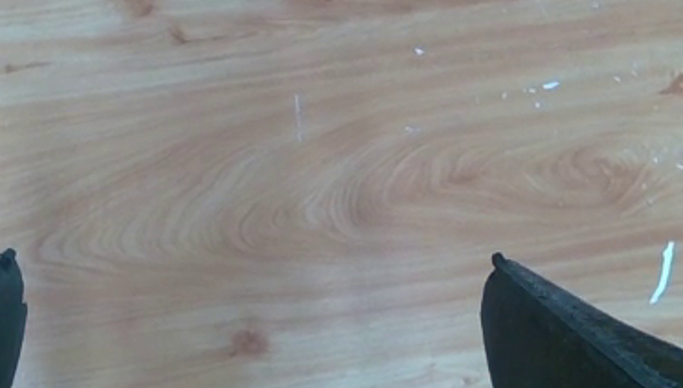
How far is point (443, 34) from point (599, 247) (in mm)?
128

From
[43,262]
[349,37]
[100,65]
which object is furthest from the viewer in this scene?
[349,37]

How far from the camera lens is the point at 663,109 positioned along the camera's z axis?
1.391 feet

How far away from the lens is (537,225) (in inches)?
15.38

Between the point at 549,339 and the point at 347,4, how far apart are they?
28.9 cm

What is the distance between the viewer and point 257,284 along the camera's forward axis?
1.138ft

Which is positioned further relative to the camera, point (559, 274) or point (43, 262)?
point (559, 274)

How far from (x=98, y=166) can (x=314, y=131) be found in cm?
9.9

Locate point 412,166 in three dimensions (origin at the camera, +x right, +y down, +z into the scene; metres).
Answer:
(0.032, -0.013, 0.378)

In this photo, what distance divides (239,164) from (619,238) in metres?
0.190

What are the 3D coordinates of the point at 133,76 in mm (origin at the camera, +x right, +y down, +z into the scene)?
(-94, -53, 347)

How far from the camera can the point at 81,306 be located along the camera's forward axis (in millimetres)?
323

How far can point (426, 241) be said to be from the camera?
1.224 ft

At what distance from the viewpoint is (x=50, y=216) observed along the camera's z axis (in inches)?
12.83

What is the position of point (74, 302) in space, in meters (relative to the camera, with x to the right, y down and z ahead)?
(-0.112, 0.045, 0.323)

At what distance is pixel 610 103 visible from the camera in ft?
1.363

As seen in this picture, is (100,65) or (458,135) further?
(458,135)

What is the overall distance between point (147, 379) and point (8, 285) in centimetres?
20.5

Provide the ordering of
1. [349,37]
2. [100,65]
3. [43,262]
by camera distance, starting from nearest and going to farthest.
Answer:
1. [43,262]
2. [100,65]
3. [349,37]

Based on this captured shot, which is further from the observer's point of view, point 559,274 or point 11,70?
point 559,274

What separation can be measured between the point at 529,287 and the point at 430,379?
243 millimetres

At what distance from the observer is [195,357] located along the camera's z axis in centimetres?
33.3

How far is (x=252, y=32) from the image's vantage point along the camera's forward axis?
367 millimetres
